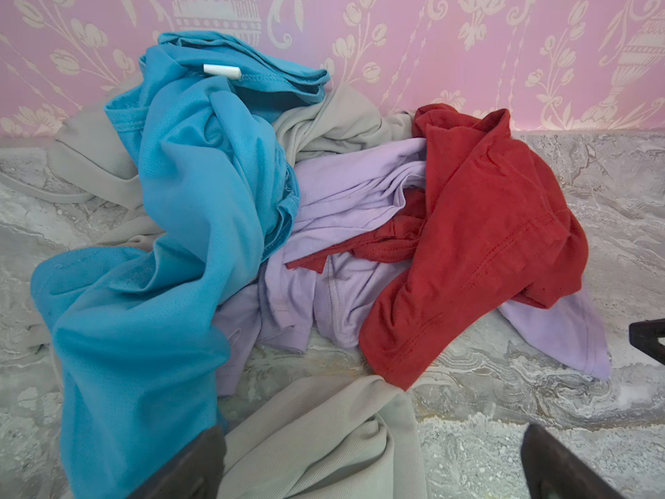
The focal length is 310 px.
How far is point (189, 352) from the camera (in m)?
0.156
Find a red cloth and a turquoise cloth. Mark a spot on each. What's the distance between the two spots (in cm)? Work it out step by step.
Red cloth: pixel (491, 233), depth ≈ 23.9 cm
Turquoise cloth: pixel (115, 350), depth ≈ 14.3 cm
Difference in the image plane ≈ 21.9 cm
Depth difference = 23.9 - 14.3 = 9.6 cm
Distance = √(difference in the image plane² + depth difference²) = √(21.9² + 9.6²) = 23.9 cm
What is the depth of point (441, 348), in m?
0.261
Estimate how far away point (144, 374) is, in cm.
14.8
